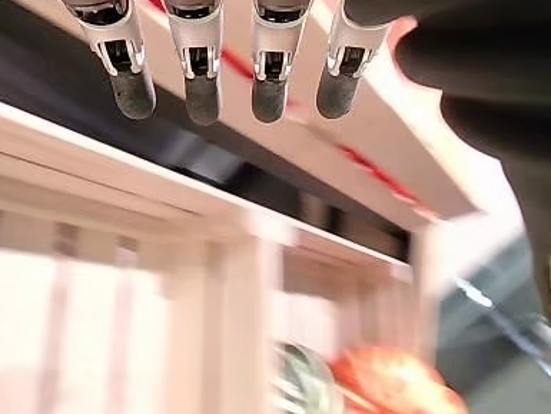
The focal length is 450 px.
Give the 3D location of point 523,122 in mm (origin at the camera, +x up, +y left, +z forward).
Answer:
(18, -53, 102)

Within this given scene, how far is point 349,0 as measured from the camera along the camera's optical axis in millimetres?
74

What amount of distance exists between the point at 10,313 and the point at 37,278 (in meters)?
0.036

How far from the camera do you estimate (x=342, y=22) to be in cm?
12.7

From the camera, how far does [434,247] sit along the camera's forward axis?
0.869 metres

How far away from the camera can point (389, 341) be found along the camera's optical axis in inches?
32.74

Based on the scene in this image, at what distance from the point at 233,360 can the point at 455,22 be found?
0.431 meters

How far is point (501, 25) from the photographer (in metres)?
0.077

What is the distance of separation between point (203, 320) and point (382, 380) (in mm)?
308

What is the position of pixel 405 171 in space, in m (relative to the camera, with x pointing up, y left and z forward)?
(0.046, -0.168, 0.601)

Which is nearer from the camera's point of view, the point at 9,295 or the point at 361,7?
the point at 361,7

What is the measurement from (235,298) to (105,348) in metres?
0.140

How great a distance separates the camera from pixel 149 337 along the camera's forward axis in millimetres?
472

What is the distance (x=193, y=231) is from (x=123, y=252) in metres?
0.084

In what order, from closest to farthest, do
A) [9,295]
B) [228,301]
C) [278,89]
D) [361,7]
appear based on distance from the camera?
1. [361,7]
2. [278,89]
3. [9,295]
4. [228,301]

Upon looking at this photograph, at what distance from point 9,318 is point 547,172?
15.46 inches

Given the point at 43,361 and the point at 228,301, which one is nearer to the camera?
the point at 43,361

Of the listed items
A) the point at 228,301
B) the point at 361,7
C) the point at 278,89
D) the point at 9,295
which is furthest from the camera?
the point at 228,301

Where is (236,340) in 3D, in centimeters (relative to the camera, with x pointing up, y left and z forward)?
(-13.9, 4.1, 46.1)

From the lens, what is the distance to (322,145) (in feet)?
1.621

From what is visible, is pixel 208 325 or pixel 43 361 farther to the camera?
pixel 208 325

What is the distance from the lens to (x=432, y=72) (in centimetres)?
8.7

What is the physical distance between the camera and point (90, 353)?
1.369 ft
